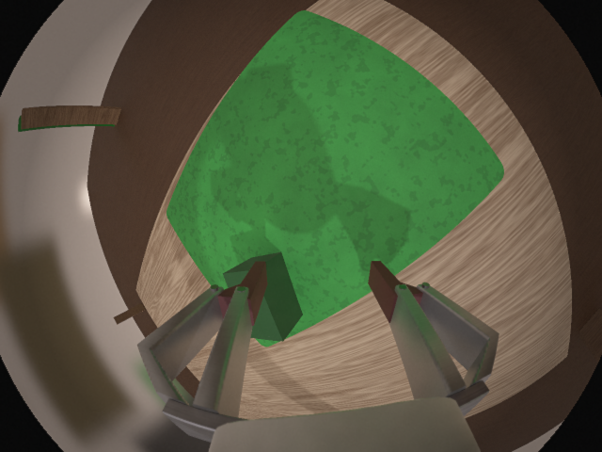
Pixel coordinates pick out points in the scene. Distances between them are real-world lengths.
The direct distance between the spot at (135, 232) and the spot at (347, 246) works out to 2.342 meters.
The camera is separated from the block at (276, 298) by 0.154 meters.
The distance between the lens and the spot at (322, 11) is 0.111 meters.
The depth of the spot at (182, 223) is 0.233 meters.
